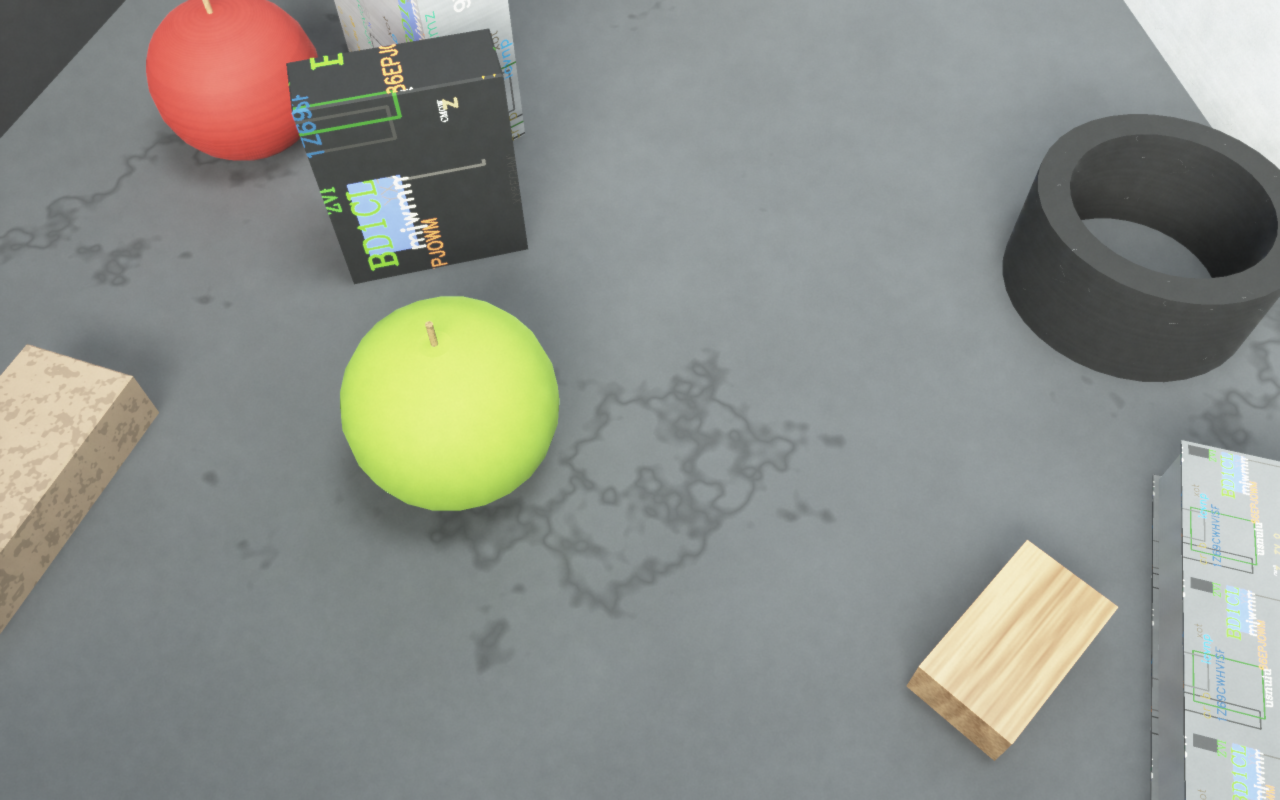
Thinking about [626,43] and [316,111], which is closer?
[316,111]

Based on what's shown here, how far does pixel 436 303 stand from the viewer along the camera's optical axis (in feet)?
1.133

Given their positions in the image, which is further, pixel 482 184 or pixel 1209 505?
pixel 482 184

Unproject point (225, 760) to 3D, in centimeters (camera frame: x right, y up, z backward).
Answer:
(-13.1, -11.4, -32.5)

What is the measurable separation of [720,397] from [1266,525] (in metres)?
0.191

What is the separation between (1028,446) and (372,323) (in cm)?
26.4

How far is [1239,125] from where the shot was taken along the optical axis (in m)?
0.466

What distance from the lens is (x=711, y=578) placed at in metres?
0.358

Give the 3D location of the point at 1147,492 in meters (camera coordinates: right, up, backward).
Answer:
(0.186, -0.034, -0.376)

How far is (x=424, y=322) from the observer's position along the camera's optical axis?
0.336m

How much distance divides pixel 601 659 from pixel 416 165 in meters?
0.196

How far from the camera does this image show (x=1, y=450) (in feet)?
1.178

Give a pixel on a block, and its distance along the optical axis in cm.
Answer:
(1011, 649), 32.4 cm

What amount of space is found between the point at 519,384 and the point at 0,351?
23.5 cm

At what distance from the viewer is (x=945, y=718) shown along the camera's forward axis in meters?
0.330

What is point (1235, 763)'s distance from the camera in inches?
11.73

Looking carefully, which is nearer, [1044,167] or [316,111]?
[316,111]

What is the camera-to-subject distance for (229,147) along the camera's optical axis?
17.54 inches
